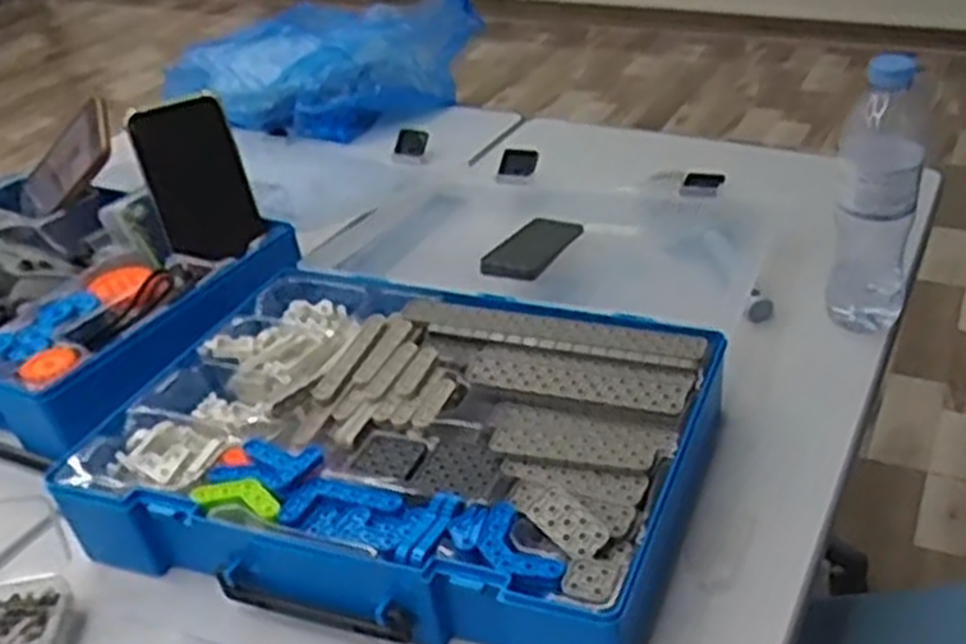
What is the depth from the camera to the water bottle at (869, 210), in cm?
73.3
